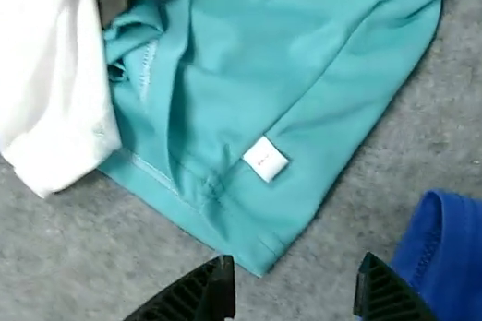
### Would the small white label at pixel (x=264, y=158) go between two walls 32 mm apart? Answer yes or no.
Yes

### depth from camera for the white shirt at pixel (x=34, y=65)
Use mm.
211 mm

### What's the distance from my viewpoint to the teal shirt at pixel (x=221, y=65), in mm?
203 mm

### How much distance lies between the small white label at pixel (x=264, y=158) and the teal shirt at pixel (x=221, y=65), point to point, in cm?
5.0 cm

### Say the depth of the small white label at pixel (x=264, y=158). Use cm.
19.9 cm

